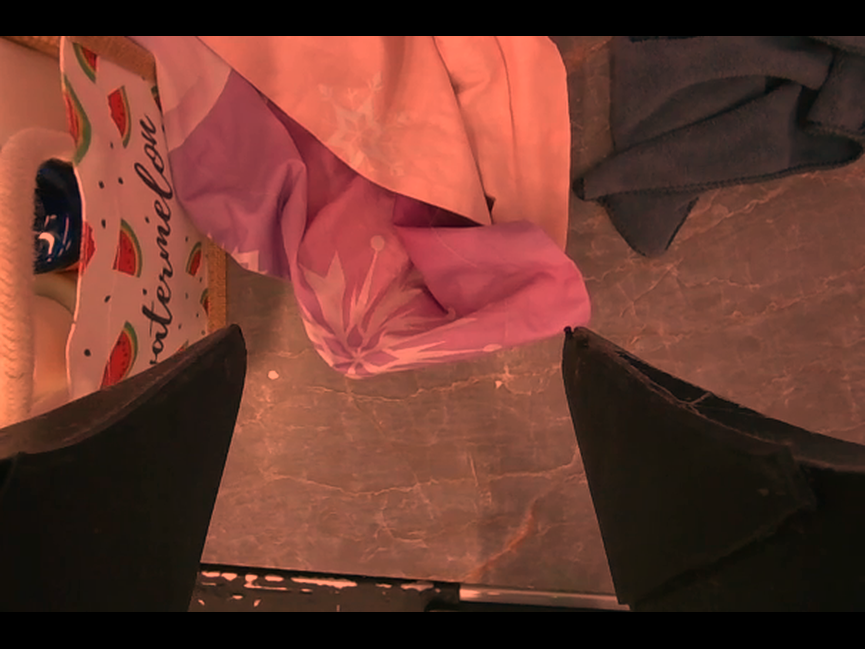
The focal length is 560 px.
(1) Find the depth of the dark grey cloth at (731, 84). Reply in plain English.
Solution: The depth of the dark grey cloth at (731, 84) is 33.6 centimeters.
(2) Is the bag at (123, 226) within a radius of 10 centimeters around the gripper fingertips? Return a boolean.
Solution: False
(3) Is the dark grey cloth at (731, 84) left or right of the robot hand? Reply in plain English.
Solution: In the photo, the dark grey cloth at (731, 84) is found to the right of the gripper.
